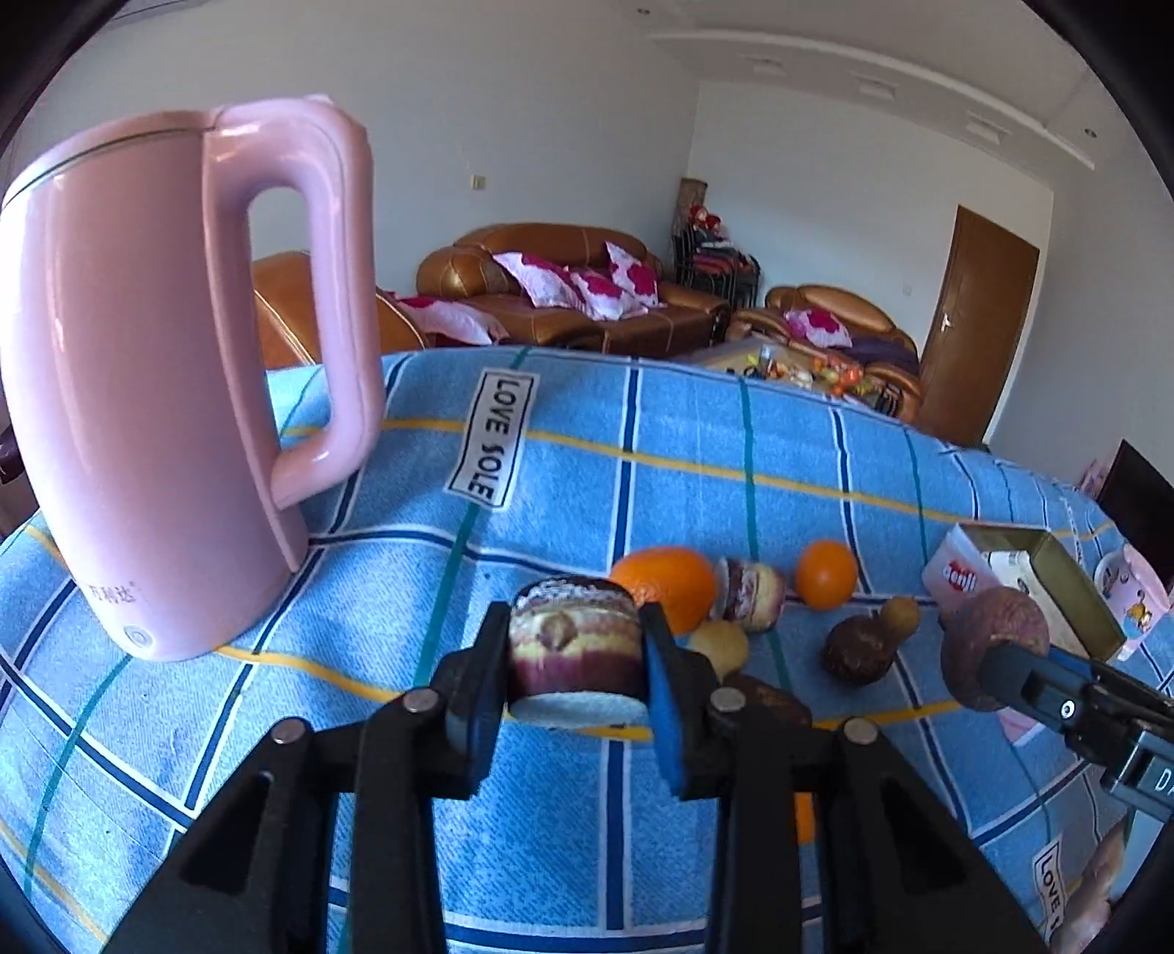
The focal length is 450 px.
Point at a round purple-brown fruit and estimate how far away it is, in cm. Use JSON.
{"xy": [577, 650], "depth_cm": 9.5}
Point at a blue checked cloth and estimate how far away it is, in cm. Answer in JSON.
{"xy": [572, 853], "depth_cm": 10.9}
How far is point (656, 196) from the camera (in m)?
3.309
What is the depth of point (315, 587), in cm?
18.7
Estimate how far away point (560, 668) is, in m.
0.094
